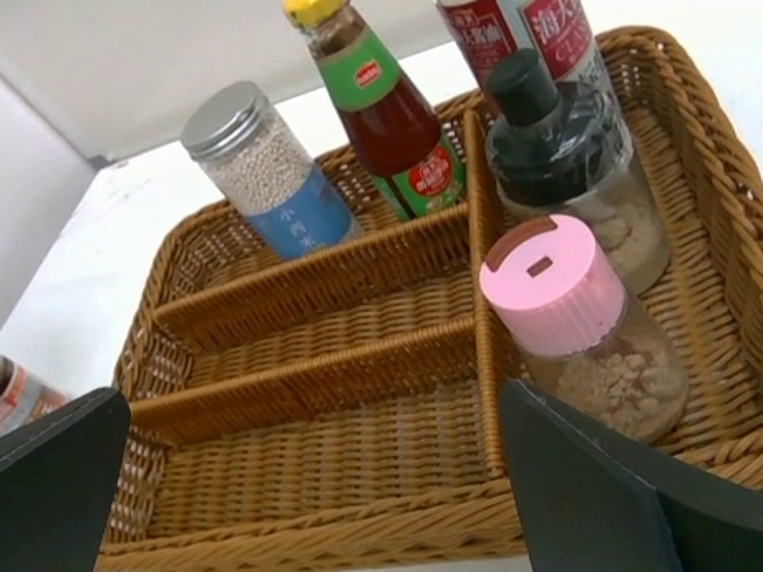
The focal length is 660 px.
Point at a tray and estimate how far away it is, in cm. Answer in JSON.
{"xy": [314, 395], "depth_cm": 39.2}
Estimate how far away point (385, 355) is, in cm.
35.5
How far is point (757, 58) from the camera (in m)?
0.403
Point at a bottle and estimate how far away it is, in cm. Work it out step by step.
Position in the image: (402, 146)
Edge pixels: (341, 116), (404, 73)
Size in pixels = √((404 − 341)² + (116 − 73)²) = 76 px
Physical size ≈ 4.0 cm
Distance = focal length × physical size / size in pixels = 660 × 4.0 / 76 = 34.7 cm
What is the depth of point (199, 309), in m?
0.473
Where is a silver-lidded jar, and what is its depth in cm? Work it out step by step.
Position in the image: (236, 135)
Edge pixels: (208, 99), (320, 247)
Size in pixels = √((320 − 208)² + (247 − 99)²) = 186 px
Physical size ≈ 11.5 cm
Distance = focal length × physical size / size in pixels = 660 × 11.5 / 186 = 40.8 cm
